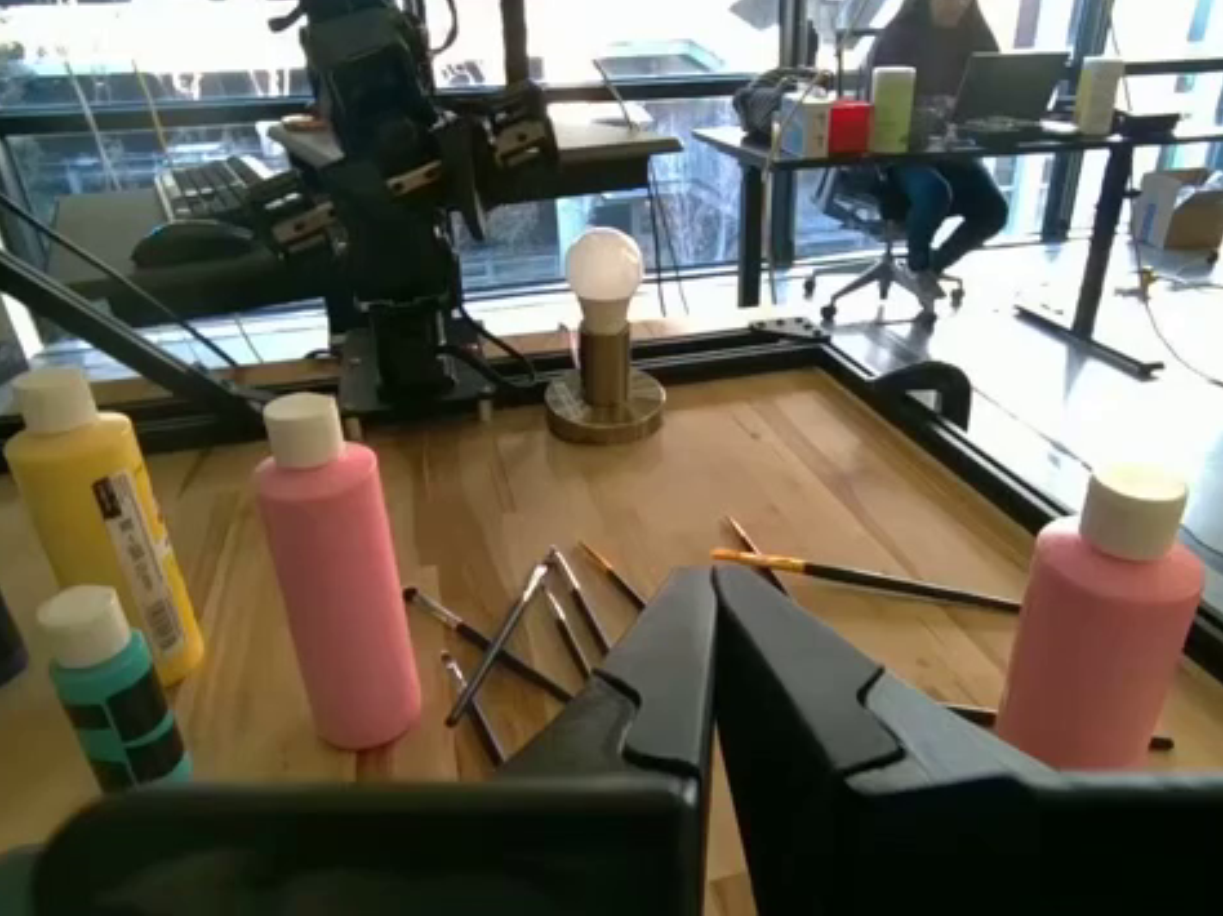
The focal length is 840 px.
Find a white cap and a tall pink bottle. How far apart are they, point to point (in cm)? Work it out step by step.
White cap: at (1133, 494), depth ≈ 24.9 cm
Tall pink bottle: at (321, 494), depth ≈ 32.0 cm
Gap across the image ≈ 27.0 cm
Depth gap = 32.0 - 24.9 = 7.1 cm
Distance = √(gap across the image² + depth gap²) = √(27.0² + 7.1²) = 27.9 cm
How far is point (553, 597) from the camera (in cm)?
47.7
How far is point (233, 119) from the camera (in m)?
3.225
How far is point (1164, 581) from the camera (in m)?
0.253
